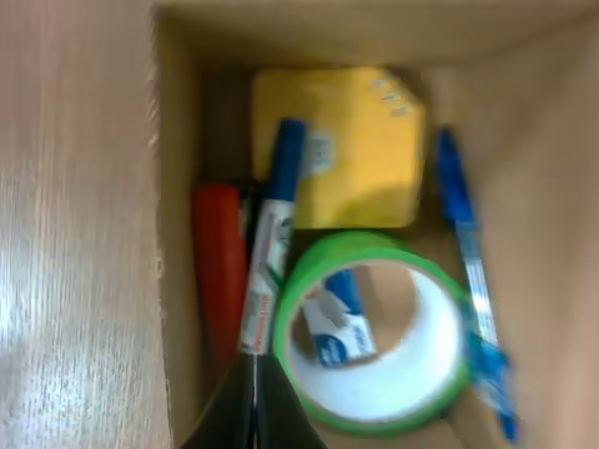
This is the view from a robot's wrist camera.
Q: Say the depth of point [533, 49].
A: 15.1 cm.
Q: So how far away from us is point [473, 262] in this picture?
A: 18.8 cm.
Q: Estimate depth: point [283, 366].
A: 18.5 cm.
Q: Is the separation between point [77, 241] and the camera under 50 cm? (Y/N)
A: Y.
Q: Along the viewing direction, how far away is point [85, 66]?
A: 19.9 cm.
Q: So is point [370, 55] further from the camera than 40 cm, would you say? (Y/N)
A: N.
